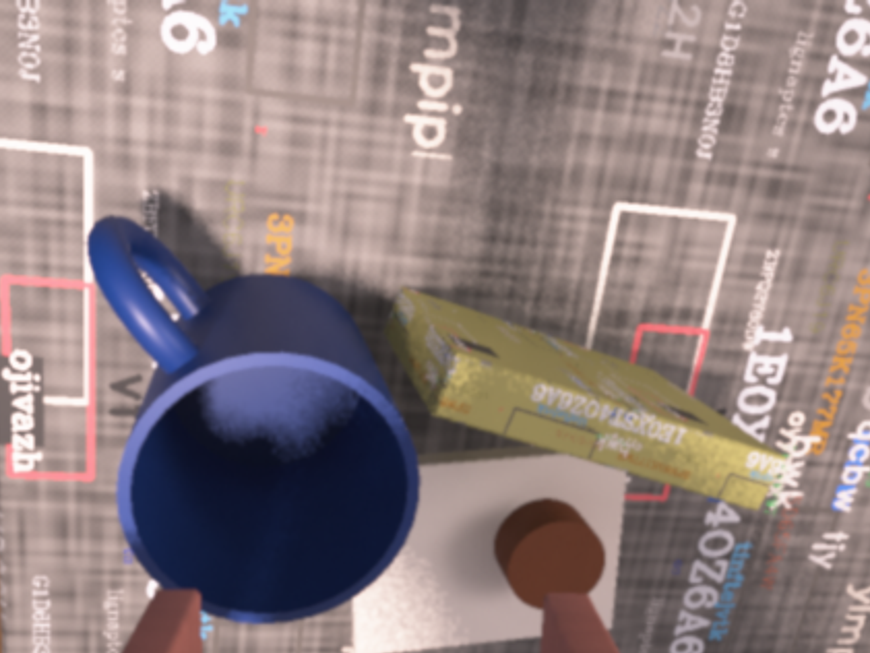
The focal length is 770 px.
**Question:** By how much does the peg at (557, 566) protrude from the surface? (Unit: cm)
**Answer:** 1.7 cm

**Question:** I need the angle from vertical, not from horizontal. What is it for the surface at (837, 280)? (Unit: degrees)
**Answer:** 90°

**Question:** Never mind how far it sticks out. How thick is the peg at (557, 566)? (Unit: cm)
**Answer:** 3.6 cm

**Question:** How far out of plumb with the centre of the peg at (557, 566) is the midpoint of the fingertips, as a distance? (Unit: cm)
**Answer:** 9.2 cm

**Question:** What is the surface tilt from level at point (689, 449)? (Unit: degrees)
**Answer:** 0°

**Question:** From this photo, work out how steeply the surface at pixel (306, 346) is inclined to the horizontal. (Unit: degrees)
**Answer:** 90°

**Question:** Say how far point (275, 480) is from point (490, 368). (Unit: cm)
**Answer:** 10.0 cm

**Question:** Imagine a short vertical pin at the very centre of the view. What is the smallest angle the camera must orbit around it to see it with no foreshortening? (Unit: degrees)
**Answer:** 70°

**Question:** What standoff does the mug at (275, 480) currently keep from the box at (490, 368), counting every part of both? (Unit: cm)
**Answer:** 0.7 cm

